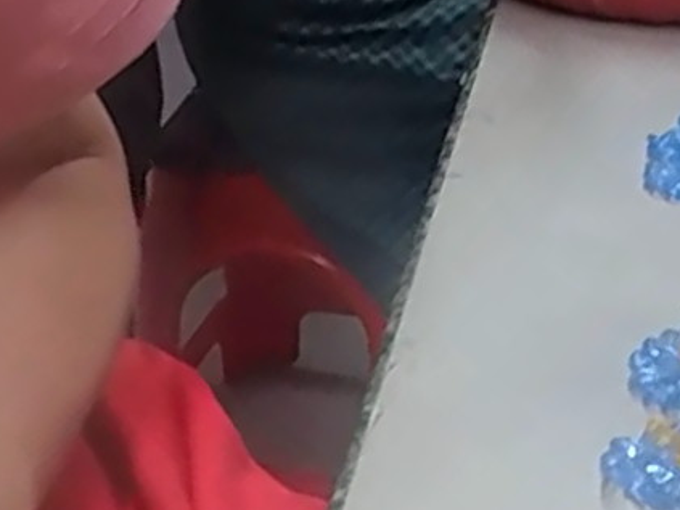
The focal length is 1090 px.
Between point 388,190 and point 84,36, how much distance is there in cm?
69.1

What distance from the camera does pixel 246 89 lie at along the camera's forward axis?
3.221 ft

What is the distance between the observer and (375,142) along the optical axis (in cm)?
94.3

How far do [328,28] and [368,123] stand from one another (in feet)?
0.28

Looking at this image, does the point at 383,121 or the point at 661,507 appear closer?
the point at 661,507

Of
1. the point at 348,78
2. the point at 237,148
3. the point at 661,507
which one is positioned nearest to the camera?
the point at 661,507

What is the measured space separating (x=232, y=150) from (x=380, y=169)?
0.521 feet

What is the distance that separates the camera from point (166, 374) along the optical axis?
1.405 feet

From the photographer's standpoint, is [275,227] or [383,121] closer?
[383,121]

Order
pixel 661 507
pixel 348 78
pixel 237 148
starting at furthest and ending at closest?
pixel 237 148, pixel 348 78, pixel 661 507

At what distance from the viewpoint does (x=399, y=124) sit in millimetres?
920

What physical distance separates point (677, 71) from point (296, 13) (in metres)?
0.41

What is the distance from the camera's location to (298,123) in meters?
0.97

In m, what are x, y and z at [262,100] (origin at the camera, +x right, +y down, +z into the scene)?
(-0.069, -0.138, 0.977)

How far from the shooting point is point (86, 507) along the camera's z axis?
1.085ft

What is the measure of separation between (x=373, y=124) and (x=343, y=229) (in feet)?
0.37

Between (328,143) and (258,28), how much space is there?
0.385 ft

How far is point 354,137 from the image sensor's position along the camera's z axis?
0.95m

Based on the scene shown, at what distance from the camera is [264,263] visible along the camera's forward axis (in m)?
1.50

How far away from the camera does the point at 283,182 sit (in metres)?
1.00

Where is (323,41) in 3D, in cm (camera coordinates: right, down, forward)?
(-1.3, -18.0, 91.6)

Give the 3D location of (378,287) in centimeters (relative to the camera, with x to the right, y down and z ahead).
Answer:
(3.6, 3.0, 100.5)

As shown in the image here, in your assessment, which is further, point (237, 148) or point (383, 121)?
point (237, 148)
